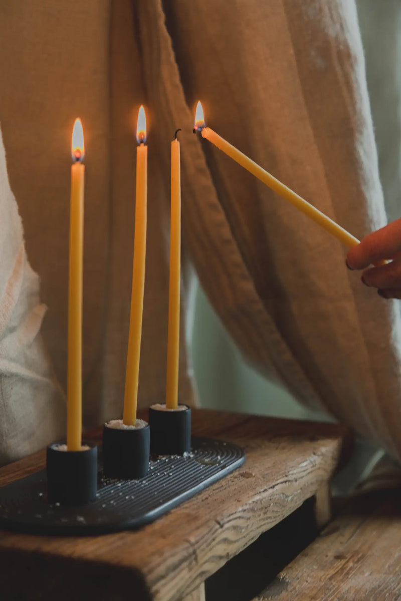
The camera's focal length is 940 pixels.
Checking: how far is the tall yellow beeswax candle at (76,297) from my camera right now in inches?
about 23.1 inches
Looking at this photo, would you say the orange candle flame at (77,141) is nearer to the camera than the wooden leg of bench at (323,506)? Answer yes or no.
yes
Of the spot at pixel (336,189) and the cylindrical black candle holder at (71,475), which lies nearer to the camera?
the cylindrical black candle holder at (71,475)
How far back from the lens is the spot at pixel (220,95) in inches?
about 33.4 inches
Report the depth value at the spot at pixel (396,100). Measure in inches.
about 38.2 inches
